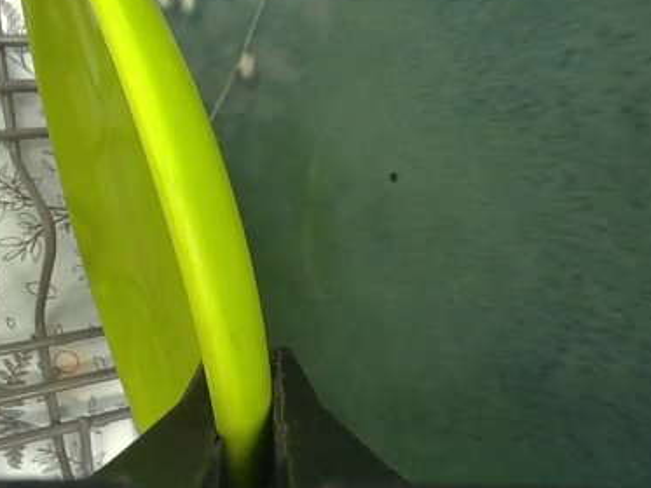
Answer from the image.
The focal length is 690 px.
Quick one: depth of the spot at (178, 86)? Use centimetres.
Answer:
The spot at (178, 86) sits about 10.1 centimeters away.
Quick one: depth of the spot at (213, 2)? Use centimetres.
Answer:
The spot at (213, 2) sits about 19.3 centimeters away.
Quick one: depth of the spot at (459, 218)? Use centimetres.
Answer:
The spot at (459, 218) sits about 13.7 centimeters away.
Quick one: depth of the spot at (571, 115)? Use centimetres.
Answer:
The spot at (571, 115) sits about 11.1 centimeters away.
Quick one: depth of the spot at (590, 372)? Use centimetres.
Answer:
The spot at (590, 372) sits about 11.2 centimeters away.
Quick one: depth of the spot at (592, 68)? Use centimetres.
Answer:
The spot at (592, 68) sits about 10.6 centimeters away.
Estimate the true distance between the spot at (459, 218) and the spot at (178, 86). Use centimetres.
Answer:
6.2 centimeters or so.
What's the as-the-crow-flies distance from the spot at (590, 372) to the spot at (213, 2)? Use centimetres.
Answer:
They're about 14.0 centimeters apart.
